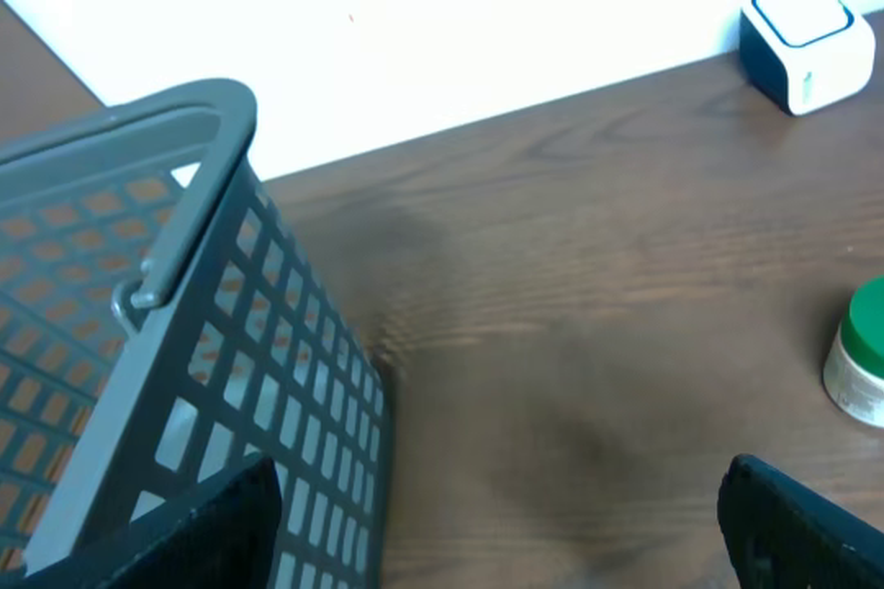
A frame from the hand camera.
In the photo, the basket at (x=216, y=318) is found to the left of the gripper.
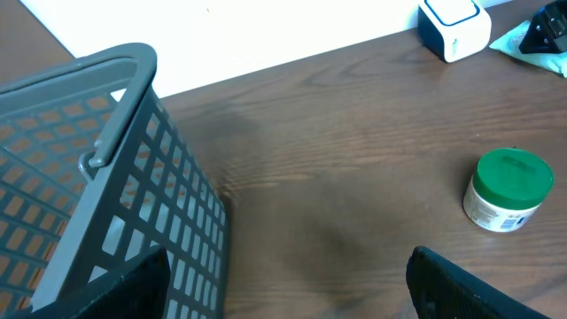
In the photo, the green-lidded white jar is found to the right of the gripper.
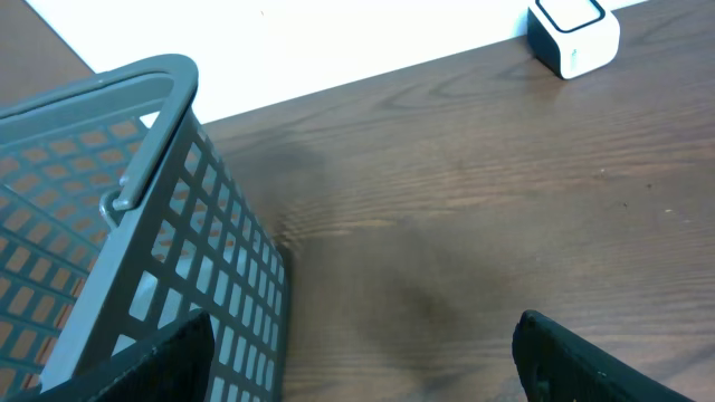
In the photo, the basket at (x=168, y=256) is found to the left of the gripper.
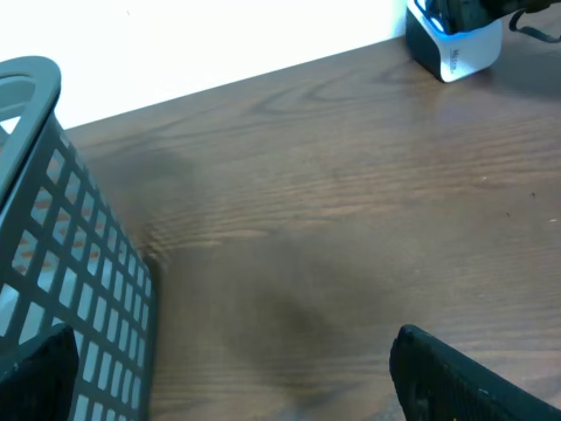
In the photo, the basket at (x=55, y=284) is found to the left of the gripper.
